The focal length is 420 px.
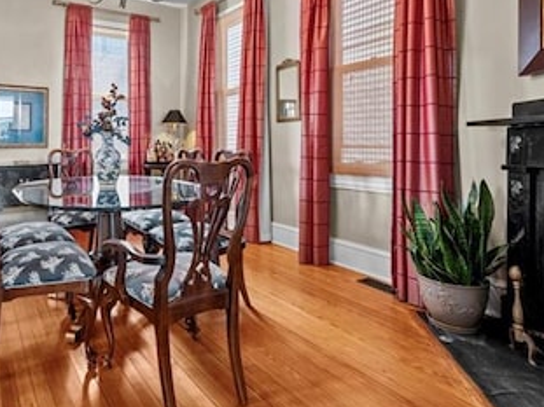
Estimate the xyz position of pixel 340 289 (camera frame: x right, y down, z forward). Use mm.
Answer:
(406, 572, 3231)

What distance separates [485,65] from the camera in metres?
2.81

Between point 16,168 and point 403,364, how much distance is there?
152 inches

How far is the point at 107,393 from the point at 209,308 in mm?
549

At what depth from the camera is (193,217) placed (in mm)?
1561

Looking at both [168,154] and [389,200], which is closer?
[389,200]

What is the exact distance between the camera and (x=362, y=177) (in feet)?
11.8

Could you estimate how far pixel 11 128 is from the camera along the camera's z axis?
4.07 m

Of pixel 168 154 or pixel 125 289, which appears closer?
pixel 125 289

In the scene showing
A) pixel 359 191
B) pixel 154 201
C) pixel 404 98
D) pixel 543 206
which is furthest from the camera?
pixel 359 191

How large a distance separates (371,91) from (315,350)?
2051 millimetres

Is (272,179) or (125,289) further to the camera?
(272,179)

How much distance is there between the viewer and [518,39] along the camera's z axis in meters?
2.54

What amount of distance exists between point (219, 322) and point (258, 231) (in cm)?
191

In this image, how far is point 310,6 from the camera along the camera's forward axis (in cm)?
356

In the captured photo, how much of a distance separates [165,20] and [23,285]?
4517 millimetres

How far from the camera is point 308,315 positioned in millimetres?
2732

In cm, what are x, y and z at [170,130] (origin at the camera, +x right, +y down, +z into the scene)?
(-137, -98, 529)

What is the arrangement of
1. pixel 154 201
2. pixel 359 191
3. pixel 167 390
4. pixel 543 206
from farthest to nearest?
pixel 359 191, pixel 543 206, pixel 154 201, pixel 167 390

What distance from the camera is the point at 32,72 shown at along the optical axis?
4143mm

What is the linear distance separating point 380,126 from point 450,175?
0.70 m

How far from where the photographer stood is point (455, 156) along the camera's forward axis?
299 centimetres

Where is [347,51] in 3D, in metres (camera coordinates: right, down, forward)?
(0.56, -1.27, 3.58)
